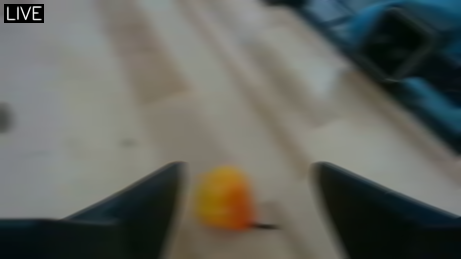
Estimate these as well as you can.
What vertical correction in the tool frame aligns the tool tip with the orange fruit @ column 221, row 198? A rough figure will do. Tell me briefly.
Just 1 cm down.
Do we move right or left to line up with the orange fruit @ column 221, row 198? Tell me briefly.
Confirmed: left.
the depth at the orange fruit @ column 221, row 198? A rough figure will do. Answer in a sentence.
That's 11 cm.
